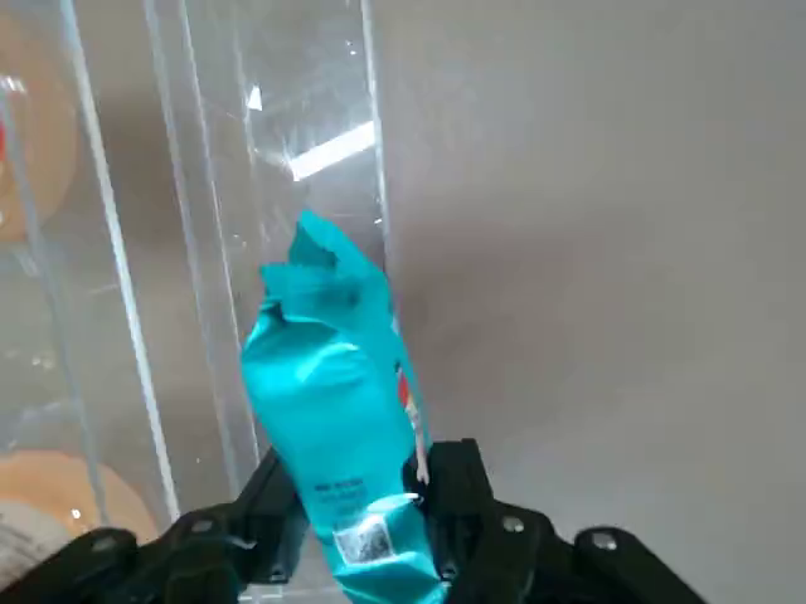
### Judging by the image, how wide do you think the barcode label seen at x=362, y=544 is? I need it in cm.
I'd say 1.2cm.

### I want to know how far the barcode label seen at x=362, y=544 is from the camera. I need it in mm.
Maybe 112mm.

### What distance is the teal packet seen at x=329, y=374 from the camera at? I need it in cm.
Somewhere near 9.7cm.

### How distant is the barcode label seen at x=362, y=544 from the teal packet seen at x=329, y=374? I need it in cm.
4.4cm or so.

